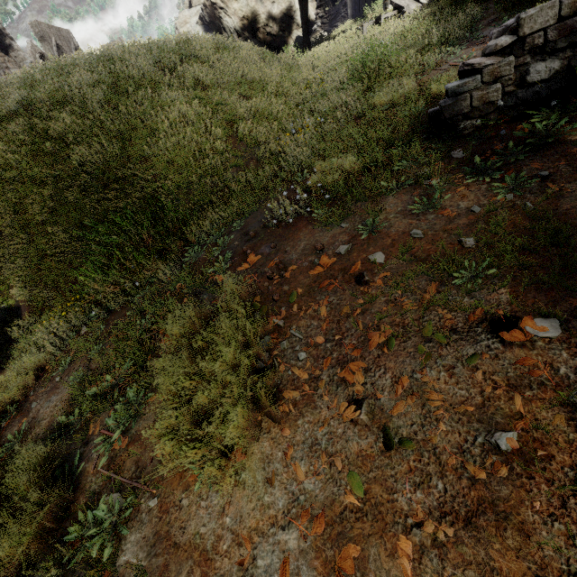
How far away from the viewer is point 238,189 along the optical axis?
3.81m

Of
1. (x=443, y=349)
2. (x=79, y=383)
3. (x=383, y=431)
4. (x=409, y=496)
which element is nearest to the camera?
(x=409, y=496)

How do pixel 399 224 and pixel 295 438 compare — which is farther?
pixel 399 224

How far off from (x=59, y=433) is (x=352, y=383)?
2478mm

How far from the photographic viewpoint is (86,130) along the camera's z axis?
416cm

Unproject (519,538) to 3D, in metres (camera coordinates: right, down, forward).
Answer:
(0.74, 0.80, 0.92)

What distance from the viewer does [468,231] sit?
5.97ft

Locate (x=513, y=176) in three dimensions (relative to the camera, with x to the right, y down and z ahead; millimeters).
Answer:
(1475, -736, 1892)

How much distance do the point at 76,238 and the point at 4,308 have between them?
2052 millimetres

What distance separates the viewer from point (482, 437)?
1128 millimetres

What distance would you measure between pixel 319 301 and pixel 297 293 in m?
0.25

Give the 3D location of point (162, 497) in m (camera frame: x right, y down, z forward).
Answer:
(-0.68, 1.13, 1.56)

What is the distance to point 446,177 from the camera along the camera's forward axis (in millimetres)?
2273

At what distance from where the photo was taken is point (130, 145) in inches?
167

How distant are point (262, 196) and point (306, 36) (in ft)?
43.8

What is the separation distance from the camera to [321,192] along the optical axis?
118 inches

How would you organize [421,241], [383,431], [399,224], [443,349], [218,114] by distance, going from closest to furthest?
[383,431]
[443,349]
[421,241]
[399,224]
[218,114]

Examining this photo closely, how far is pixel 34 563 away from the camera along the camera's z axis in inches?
65.3

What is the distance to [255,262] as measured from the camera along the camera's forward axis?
270 centimetres

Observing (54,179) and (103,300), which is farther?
(54,179)

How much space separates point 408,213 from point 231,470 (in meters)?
2.02

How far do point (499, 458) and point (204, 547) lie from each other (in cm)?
130
